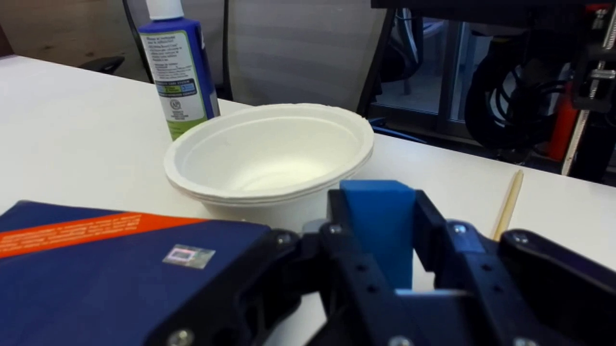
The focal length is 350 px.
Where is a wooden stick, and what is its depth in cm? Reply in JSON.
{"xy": [509, 204], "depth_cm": 27.8}
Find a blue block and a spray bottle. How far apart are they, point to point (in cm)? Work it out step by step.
Blue block: pixel (381, 231), depth ≈ 16.5 cm
Spray bottle: pixel (180, 82), depth ≈ 30.5 cm
Gap in the image plane ≈ 18.0 cm
Depth gap = 30.5 − 16.5 = 14.0 cm
Total distance = √(gap in the image plane² + depth gap²) = √(18.0² + 14.0²) = 22.8 cm
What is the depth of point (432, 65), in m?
2.026
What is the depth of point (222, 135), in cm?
30.7
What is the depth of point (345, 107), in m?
0.612
